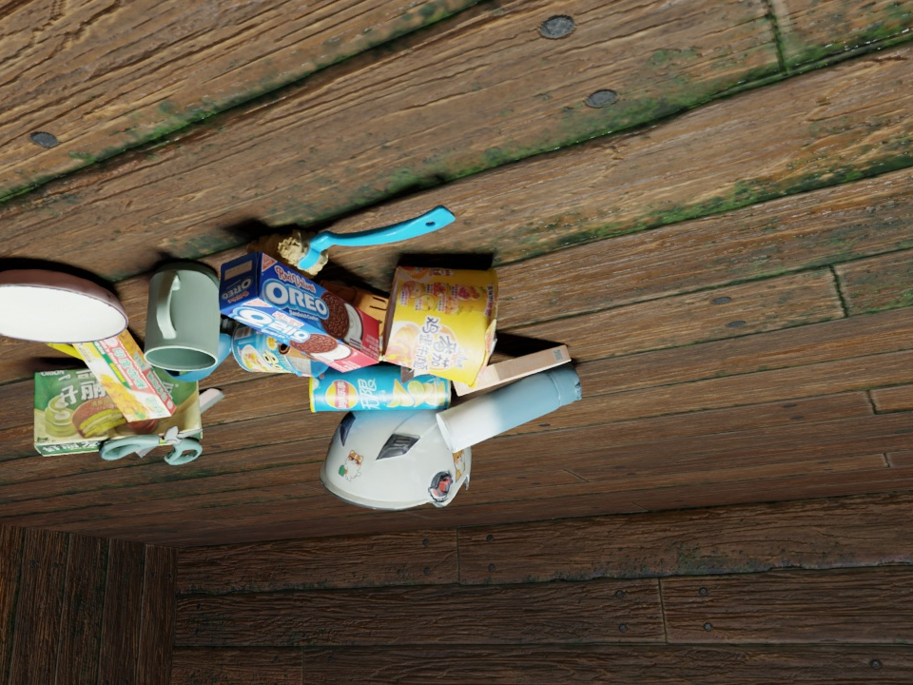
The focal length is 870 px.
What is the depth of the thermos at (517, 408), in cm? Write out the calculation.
Opposite edges: (441, 433), (579, 376)
True size parallel to the image plane: about 22.2 cm
Size in the image = sqrt((579 - 441)^2 + (433 - 376)^2) = 149 px
Distance = focal length * true size / size in the image = 870 * 22.2 / 149 = 129.6 cm
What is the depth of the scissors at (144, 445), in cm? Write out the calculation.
Opposite edges: (100, 446), (201, 445)
True size parallel to the image plane: about 14.8 cm
Size in the image = sqrt((201 - 100)^2 + (446 - 445)^2) = 101 px
Distance = focal length * true size / size in the image = 870 * 14.8 / 101 = 127.5 cm
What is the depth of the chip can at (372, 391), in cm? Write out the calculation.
Opposite edges: (309, 389), (451, 385)
True size parallel to the image plane: about 21.5 cm
Size in the image = sqrt((451 - 309)^2 + (389 - 385)^2) = 142 px
Distance = focal length * true size / size in the image = 870 * 21.5 / 142 = 131.7 cm
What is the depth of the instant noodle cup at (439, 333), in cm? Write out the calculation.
Opposite edges: (457, 269), (457, 383)
True size parallel to the image plane: about 12.8 cm
Size in the image = 383 - 269 = 114 px
Distance = focal length * true size / size in the image = 870 * 12.8 / 114 = 97.7 cm
